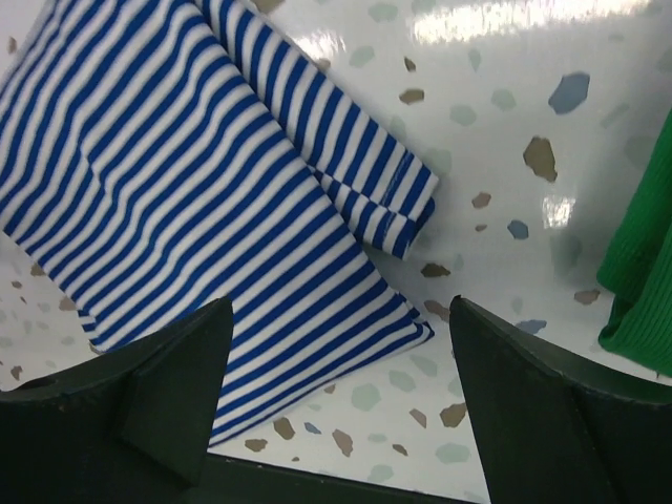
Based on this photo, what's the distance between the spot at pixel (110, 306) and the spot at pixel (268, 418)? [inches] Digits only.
4.5

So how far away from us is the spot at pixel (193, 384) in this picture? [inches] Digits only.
4.3

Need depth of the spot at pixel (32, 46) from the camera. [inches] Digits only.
8.2

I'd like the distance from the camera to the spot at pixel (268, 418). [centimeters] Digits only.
24.2

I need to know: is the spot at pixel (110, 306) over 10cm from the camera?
yes

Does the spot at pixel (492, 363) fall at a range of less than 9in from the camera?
yes

